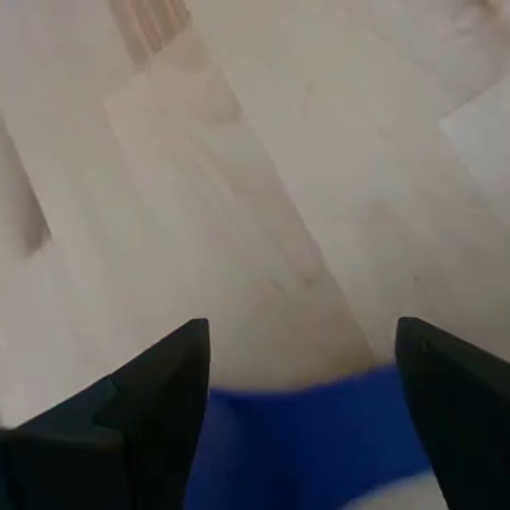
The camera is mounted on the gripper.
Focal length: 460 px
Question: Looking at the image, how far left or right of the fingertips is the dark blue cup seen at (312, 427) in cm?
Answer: right by 0.7 centimetres

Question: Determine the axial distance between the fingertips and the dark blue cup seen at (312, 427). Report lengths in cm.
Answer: 1.8 centimetres

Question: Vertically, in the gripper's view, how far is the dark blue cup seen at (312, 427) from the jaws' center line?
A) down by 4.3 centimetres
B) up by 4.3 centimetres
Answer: A)

